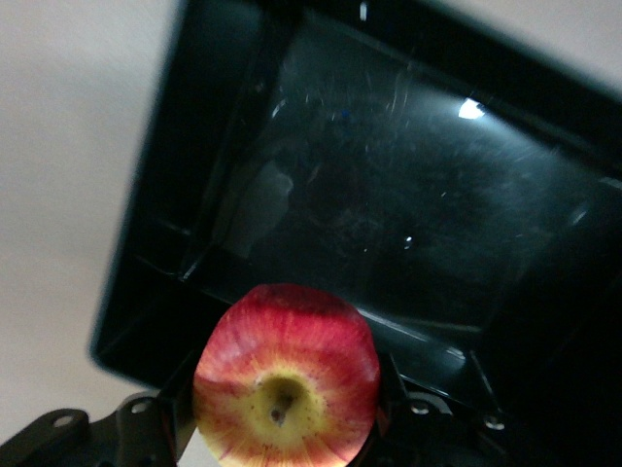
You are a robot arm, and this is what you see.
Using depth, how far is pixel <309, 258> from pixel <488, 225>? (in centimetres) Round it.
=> 13
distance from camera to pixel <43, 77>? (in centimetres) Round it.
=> 26
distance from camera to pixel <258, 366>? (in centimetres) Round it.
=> 12
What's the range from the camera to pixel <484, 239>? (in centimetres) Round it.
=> 27
